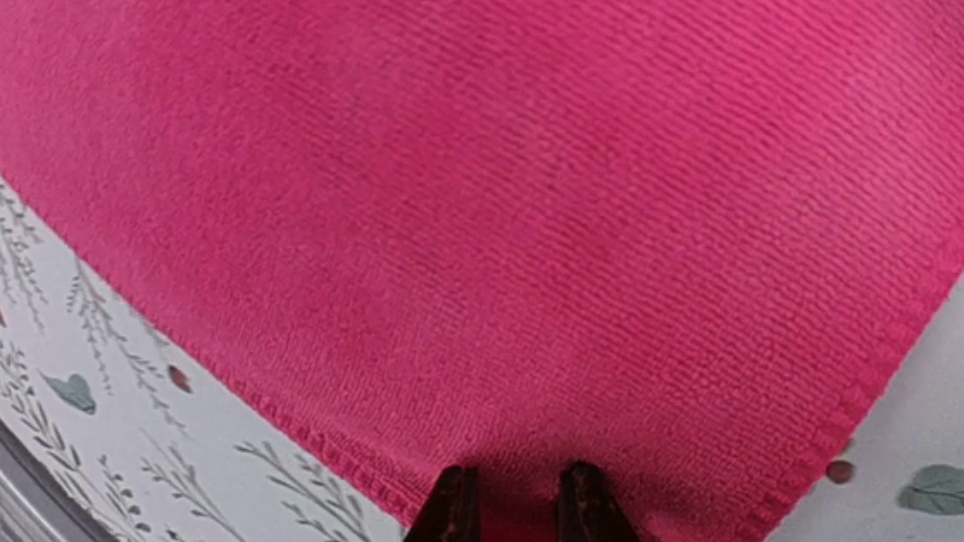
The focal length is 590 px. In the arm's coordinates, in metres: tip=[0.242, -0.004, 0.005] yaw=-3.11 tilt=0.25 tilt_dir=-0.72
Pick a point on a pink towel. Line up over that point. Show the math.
Pink towel: pixel (530, 125)
Going straight down, the gripper lands at: (519, 486)
Error right in the picture ~ 0.002 m
Error up in the picture ~ 0.061 m
Picture right, in the arm's axes = (cos(yaw), sin(yaw)) = (cos(-3.11), sin(-3.11)) = (-1.000, -0.032)
Picture up, in the arm's axes = (-sin(yaw), cos(yaw)) = (0.032, -1.000)
Move = error right * picture right + error up * picture up = 0.002 * (-1.000, -0.032) + 0.061 * (0.032, -1.000) = (0.000, -0.061) m
New position = tip + move = (0.242, -0.004) + (0.000, -0.061) = (0.242, -0.065) m
Length of the move = sqrt(0.000**2 + (-0.061)**2) = 0.061 m
Lined up before the move (within 0.02 m)? 0.061 >= 0.02, so no
